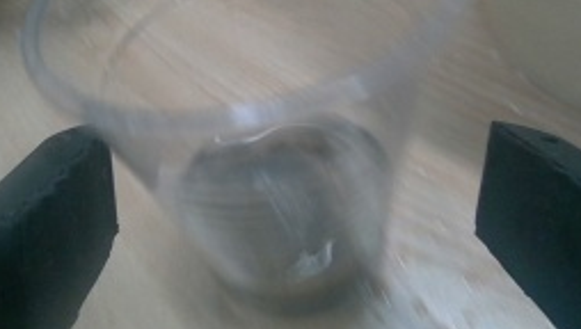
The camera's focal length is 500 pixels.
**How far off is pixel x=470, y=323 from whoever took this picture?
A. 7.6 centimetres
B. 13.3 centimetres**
B. 13.3 centimetres

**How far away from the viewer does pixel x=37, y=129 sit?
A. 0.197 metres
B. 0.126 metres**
A. 0.197 metres

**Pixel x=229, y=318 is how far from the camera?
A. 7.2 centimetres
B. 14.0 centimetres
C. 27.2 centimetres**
B. 14.0 centimetres

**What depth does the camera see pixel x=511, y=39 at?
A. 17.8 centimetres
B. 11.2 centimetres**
A. 17.8 centimetres

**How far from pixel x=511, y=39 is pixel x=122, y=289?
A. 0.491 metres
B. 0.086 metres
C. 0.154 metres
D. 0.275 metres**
C. 0.154 metres

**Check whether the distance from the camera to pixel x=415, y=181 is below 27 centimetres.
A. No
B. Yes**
B. Yes

